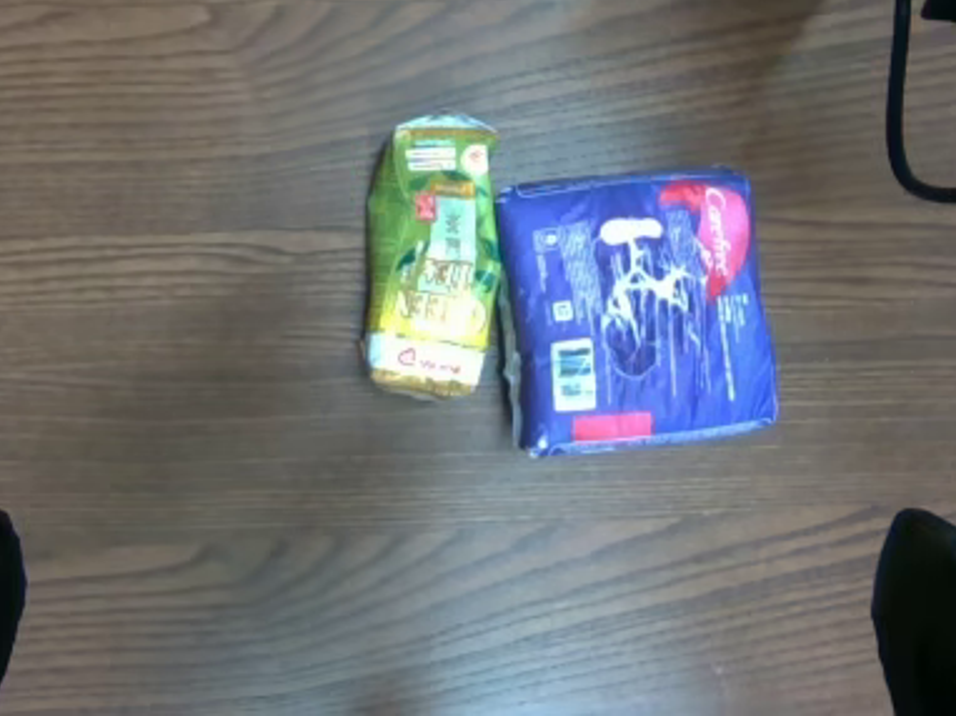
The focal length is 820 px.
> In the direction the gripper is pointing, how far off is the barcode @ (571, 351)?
252 mm.
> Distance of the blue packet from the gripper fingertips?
298 mm.
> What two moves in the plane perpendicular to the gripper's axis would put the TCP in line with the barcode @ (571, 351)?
Right: 65 mm; down: 129 mm.
